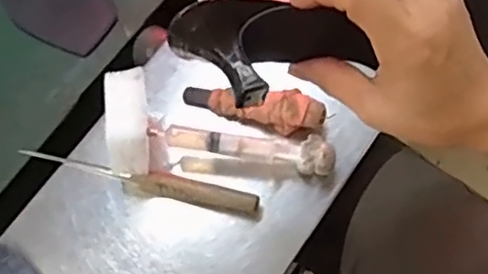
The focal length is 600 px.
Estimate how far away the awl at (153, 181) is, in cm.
46.0
